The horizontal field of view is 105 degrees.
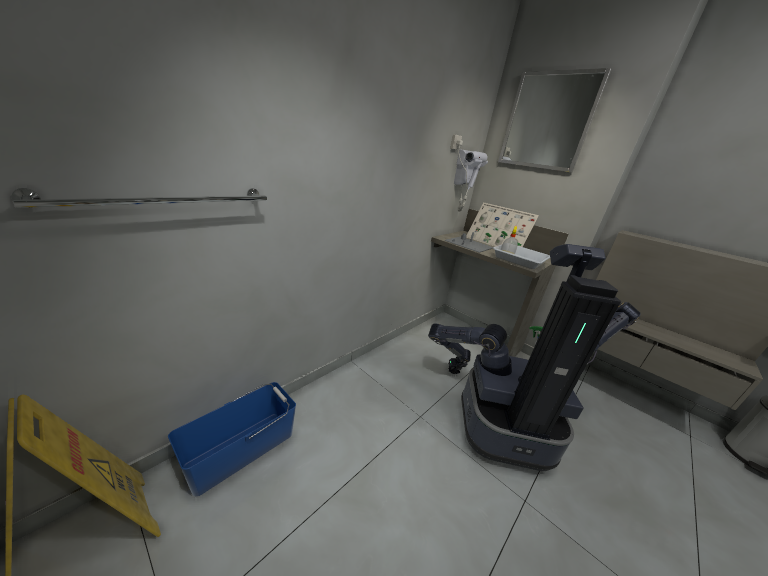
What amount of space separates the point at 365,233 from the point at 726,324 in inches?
83.53

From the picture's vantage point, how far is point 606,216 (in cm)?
194.7

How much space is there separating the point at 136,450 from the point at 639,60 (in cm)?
305.3

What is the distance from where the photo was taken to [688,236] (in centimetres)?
181.5

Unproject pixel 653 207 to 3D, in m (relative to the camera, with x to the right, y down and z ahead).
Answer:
(1.736, -0.519, 1.891)

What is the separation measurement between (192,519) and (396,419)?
3.167ft

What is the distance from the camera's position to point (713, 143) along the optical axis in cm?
166.2

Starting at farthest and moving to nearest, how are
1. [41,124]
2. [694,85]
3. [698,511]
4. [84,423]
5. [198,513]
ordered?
[694,85] > [698,511] > [198,513] > [84,423] > [41,124]

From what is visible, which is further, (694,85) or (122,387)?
(694,85)

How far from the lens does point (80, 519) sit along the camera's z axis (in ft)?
3.505

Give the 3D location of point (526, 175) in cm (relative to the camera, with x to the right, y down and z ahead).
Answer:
(101.0, -79.7, 208.1)

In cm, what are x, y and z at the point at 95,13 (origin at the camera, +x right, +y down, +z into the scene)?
(-69.3, -65.9, 70.5)

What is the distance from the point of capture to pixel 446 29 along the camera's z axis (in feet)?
4.978

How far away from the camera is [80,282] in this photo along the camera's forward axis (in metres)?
0.871

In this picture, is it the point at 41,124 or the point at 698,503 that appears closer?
the point at 41,124

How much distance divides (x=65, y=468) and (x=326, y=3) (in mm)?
1670

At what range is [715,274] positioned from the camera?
1.658m

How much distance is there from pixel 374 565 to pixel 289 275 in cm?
118.8

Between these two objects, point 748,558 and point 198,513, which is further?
point 748,558

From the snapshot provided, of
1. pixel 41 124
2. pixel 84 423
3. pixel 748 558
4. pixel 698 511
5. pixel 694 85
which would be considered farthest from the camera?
pixel 694 85

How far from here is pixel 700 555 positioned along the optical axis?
1223 mm

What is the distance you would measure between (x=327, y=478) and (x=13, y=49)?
162.5 cm

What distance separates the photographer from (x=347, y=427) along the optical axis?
1.555 meters
